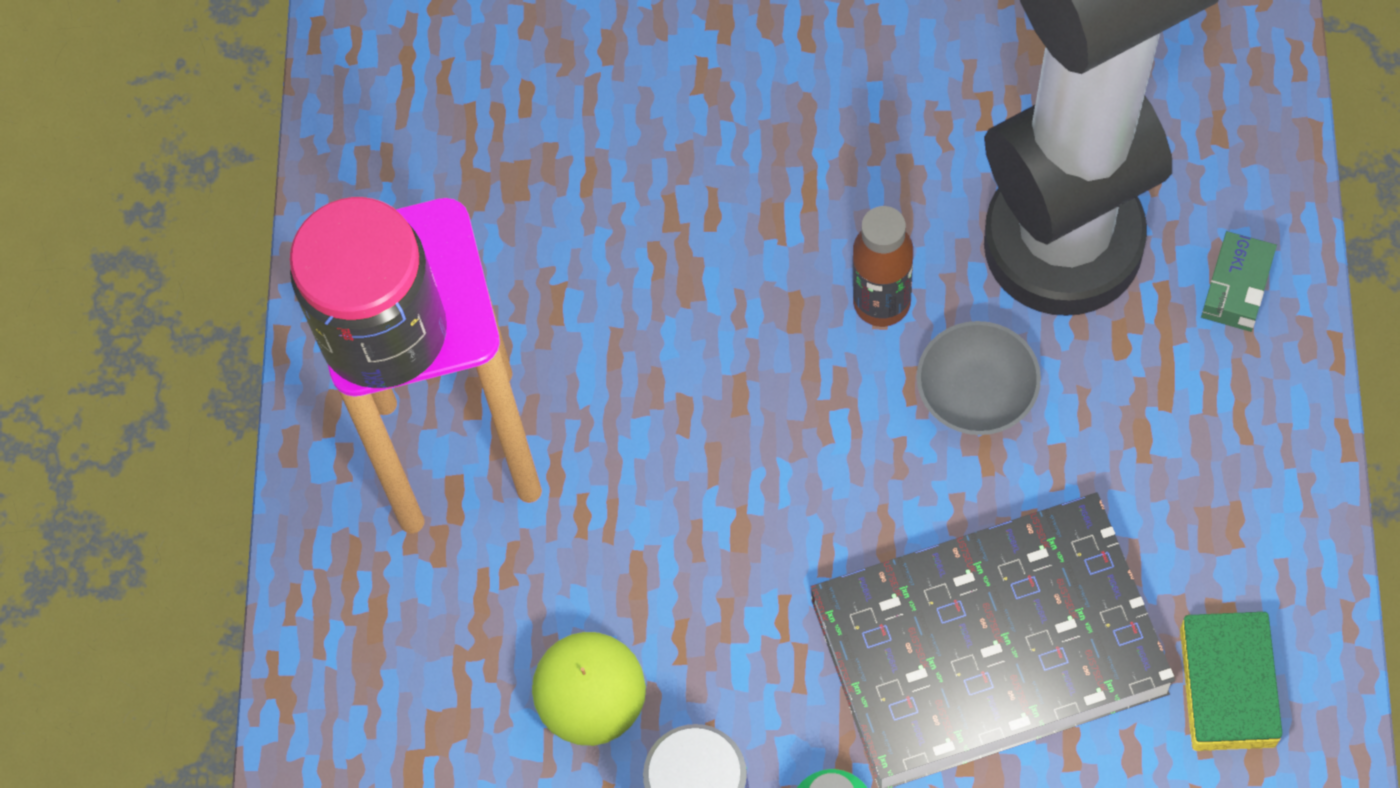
The bottle at 882,268: more than 100cm from the lens or not?
Yep.
Can you measure the book at 990,641 to the point at 244,31? No need to be exact.
143cm.
Let me know the depth of the sponge at 1230,681. No need to be exact.
182cm.
How much more remote from the camera is the point at 244,31 than the book at 990,641? No need to be exact.
112cm.
Tell me: the point at 168,745 or the point at 293,220, which is nearer the camera?
The point at 293,220.
